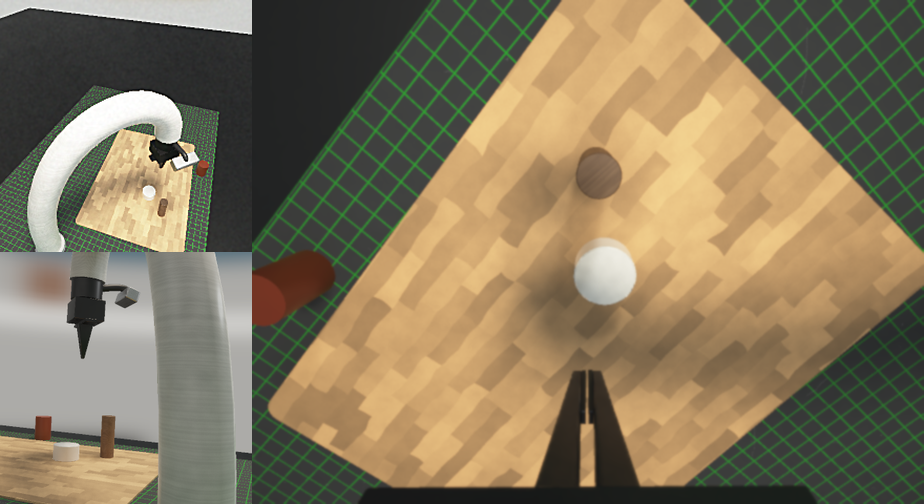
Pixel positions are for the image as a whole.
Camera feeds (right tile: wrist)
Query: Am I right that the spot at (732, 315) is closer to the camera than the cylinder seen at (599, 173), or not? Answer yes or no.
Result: No
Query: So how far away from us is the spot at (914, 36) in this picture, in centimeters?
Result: ~28 centimeters
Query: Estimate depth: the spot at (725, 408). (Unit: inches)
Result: ~15 inches
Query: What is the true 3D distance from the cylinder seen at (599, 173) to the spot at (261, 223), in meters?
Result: ~1.20 meters
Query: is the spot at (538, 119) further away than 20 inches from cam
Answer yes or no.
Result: No
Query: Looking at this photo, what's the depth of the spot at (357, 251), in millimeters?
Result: ~333 millimeters
